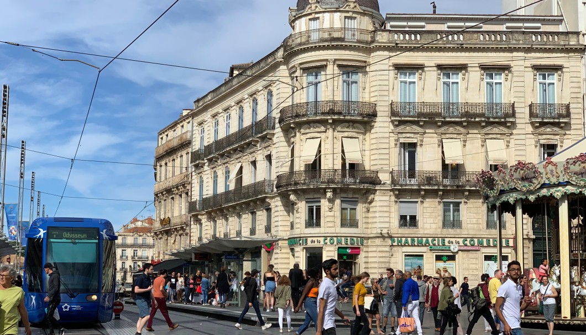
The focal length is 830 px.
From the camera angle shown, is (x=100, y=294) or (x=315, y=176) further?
(x=315, y=176)

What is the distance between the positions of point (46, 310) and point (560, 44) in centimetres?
3278

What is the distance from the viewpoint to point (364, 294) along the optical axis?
643 inches

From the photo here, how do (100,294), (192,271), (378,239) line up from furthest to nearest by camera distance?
1. (192,271)
2. (378,239)
3. (100,294)

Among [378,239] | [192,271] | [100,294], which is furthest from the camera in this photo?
[192,271]

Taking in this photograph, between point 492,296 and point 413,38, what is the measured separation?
2745 centimetres

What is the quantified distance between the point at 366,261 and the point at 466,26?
1494 cm

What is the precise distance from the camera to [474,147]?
4372 cm

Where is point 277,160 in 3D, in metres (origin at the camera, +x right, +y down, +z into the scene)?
(-0.86, -0.38, 46.84)

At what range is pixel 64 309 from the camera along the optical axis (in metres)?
20.7

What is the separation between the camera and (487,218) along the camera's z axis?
43.8 m

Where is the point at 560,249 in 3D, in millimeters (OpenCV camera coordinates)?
(7394, 2259, 22828)

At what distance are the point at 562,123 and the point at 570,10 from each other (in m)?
7.70

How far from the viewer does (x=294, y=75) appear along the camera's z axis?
4506 centimetres

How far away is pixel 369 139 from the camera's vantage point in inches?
1746

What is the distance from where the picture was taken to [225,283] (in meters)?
32.7

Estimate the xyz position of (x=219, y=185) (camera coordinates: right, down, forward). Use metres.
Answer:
(-4.98, 1.24, 56.22)

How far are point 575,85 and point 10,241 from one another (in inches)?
1317

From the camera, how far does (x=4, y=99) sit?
4653 cm

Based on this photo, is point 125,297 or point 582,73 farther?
point 125,297

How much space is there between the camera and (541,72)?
44.1m

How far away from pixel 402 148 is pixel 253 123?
35.2 ft

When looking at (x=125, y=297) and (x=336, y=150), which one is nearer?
(x=336, y=150)
